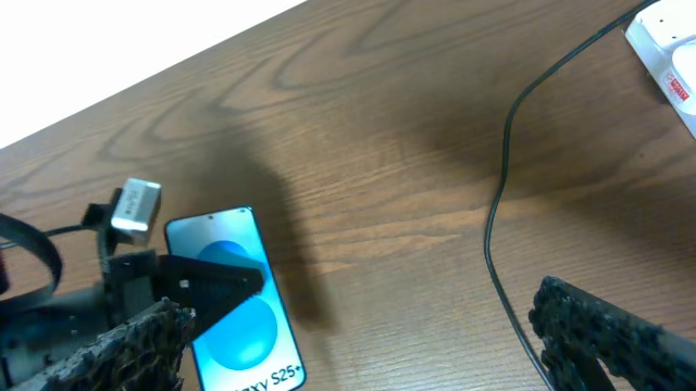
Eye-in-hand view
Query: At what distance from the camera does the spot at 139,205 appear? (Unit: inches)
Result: 10.3in.
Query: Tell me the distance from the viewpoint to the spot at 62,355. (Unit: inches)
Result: 8.0in.
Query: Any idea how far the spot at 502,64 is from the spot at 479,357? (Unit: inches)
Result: 11.0in.
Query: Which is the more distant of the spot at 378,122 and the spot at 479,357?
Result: The spot at 378,122.
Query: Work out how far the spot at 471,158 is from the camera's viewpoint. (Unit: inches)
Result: 13.4in.
